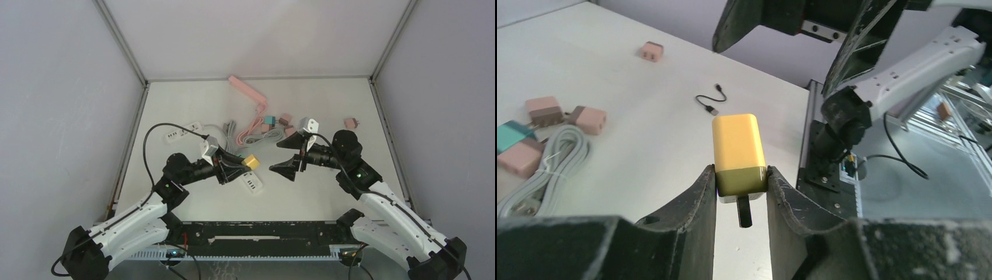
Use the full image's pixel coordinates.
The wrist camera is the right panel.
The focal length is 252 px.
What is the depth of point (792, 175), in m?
0.49
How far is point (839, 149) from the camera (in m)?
0.49
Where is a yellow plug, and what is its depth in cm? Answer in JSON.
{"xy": [739, 153], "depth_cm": 13.0}
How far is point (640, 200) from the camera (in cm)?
36.4
